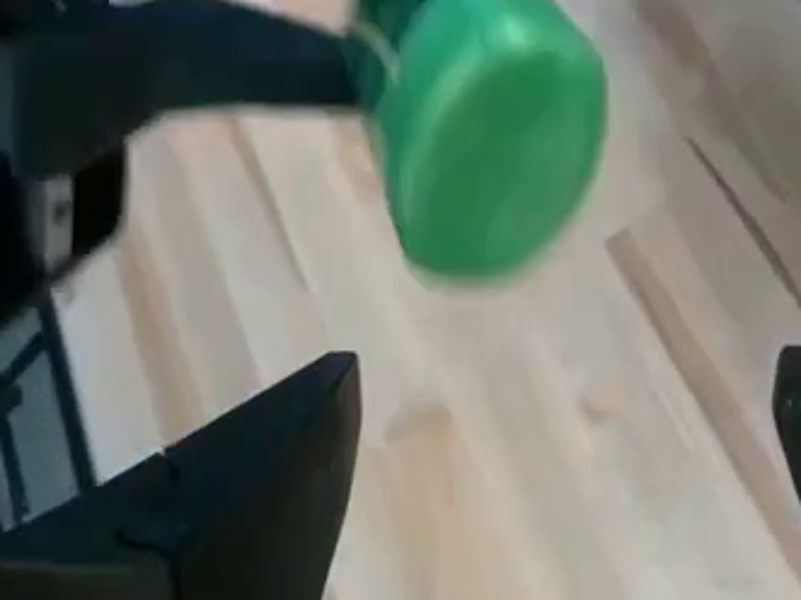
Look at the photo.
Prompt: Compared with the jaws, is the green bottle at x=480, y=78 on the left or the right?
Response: left

